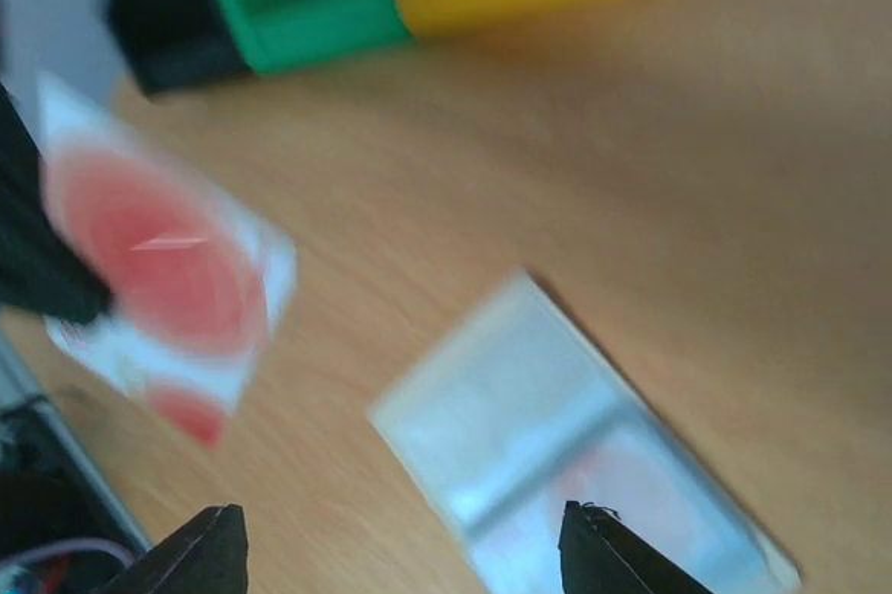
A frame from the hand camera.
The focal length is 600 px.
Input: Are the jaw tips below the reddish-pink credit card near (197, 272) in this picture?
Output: Yes.
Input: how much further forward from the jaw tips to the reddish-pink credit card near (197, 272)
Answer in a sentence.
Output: The axial distance from the jaws to the reddish-pink credit card near (197, 272) is 4.6 centimeters.
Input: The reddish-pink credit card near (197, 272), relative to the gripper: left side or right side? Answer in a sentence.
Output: Relative to my fingers, the reddish-pink credit card near (197, 272) is on my left.
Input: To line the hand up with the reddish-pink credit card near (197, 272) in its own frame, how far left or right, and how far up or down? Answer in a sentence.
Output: Aligning the claw with the reddish-pink credit card near (197, 272) in the tool frame takes 4.3 centimeters left and 2.7 centimeters up.
